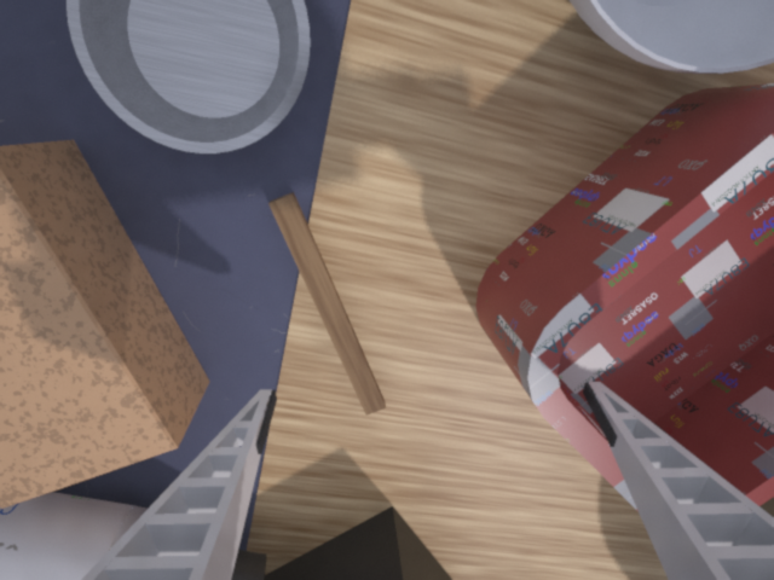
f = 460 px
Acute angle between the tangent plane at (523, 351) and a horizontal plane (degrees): 90
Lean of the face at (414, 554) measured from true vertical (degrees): 0
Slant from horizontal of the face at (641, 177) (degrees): 90
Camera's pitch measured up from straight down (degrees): 21
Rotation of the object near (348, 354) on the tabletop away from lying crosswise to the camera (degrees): 70
